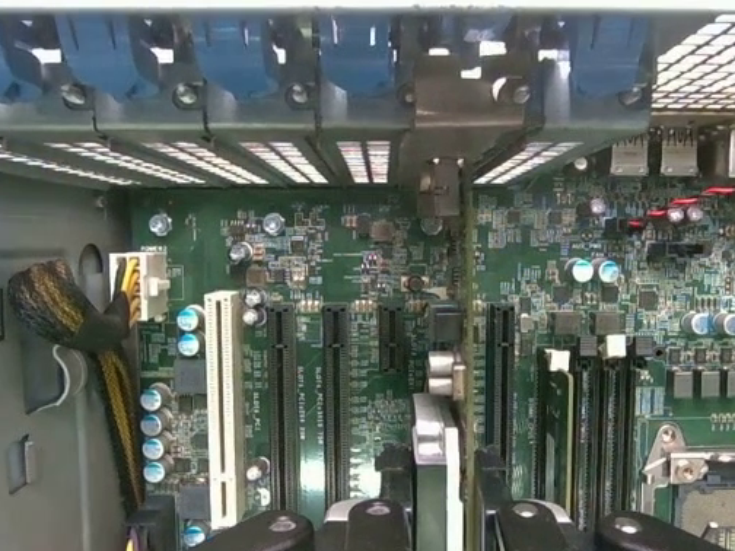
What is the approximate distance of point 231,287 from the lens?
0.718 feet

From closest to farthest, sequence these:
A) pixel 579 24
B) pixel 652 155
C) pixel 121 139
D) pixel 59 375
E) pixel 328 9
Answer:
1. pixel 328 9
2. pixel 579 24
3. pixel 121 139
4. pixel 59 375
5. pixel 652 155

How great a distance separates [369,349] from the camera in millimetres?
218

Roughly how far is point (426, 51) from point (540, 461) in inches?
6.66

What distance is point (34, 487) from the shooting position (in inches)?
6.73

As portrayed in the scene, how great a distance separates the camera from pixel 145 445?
21.6cm

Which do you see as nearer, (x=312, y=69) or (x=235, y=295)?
(x=312, y=69)

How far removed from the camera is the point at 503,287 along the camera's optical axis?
0.216 m

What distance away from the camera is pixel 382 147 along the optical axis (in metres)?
0.130

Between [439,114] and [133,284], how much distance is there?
0.421 feet

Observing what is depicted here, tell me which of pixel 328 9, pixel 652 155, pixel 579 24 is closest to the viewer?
pixel 328 9

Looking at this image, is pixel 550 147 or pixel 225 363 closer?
pixel 550 147

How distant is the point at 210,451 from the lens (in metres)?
0.209

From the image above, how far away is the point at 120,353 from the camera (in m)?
0.204

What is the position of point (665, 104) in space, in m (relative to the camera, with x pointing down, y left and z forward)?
(-0.051, -0.089, 0.166)

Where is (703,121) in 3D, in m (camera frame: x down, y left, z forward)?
(-0.050, -0.109, 0.179)

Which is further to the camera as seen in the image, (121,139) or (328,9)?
(121,139)

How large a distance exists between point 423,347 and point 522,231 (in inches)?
2.28

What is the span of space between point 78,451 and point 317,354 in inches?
3.36

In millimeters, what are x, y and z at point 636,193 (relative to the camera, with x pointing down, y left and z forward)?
(-31, -102, 211)

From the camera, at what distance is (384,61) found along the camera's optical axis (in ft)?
0.310

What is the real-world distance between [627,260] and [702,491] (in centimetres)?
9.6

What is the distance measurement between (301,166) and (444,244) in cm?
7.5
